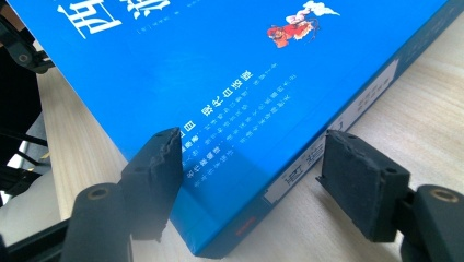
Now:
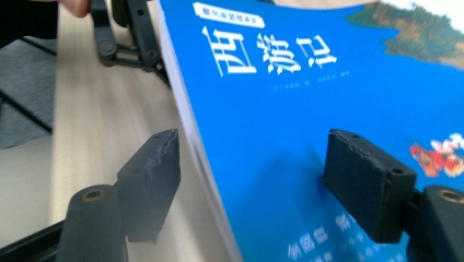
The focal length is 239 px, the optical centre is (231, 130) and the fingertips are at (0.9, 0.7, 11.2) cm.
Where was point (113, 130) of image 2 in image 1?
[85, 132]
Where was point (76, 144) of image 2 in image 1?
[63, 151]
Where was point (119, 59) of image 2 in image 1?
[41, 64]
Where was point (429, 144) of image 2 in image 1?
[284, 21]
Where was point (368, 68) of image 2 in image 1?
out of view
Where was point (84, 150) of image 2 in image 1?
[70, 154]
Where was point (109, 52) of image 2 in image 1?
[27, 62]
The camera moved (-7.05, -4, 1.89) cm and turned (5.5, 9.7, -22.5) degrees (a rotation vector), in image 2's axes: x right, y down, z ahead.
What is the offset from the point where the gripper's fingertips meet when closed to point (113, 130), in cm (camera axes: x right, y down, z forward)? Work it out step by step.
Match in image 1: (85, 132)
Lens distortion: small
Without the rotation = (85, 132) rotated by (-5.5, -9.7, 22.5) degrees = (32, 85)
Shift in x = 32 − 113 = -81 px
Pixels from centre = 32 − 231 = -199 px
Depth = (focal length × move right − pixels from centre × move ahead) / shift = (239 × (-7.05) − (-199) × 1.89) / (-81) = (-1684.95 − (-376.11)) / (-81) = -1308.84 / (-81) = 16.2 cm
Right of the camera = (x − centre x) × depth / focal length = (113 − 231) × 16.2 / 239 = -8.0 cm
Down from the camera = (y − centre y) × depth / focal length = (130 − 130) × 16.2 / 239 = 0.0 cm
From the fingertips = (right, down, depth) − fingertips = (-8.0, 0.0, 16.2) − (0.9, 0.7, 11.2) = (-8.9, -0.7, 5.0) cm
If I closed now, would that point be between the fingertips? no
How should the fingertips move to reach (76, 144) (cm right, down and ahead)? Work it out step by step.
Match in image 1: (63, 151)
Lens distortion: small
Without the rotation = (63, 151) rotated by (-5.5, -9.7, 22.5) degrees = (-4, 94)
Shift in x = -4 − 76 = -80 px
Pixels from centre = -4 − 231 = -235 px
Depth = (focal length × move right − pixels from centre × move ahead) / shift = (239 × (-7.05) − (-235) × 1.89) / (-80) = (-1684.95 − (-444.15)) / (-80) = -1240.8 / (-80) = 15.5 cm
Right of the camera = (x − centre x) × depth / focal length = (76 − 231) × 15.5 / 239 = -10.1 cm
Down from the camera = (y − centre y) × depth / focal length = (144 − 130) × 15.5 / 239 = 0.9 cm
From the fingertips = (right, down, depth) − fingertips = (-10.1, 0.9, 15.5) − (0.9, 0.7, 11.2) = (-11.0, 0.2, 4.3) cm
If I closed now, would that point be between the fingertips? no
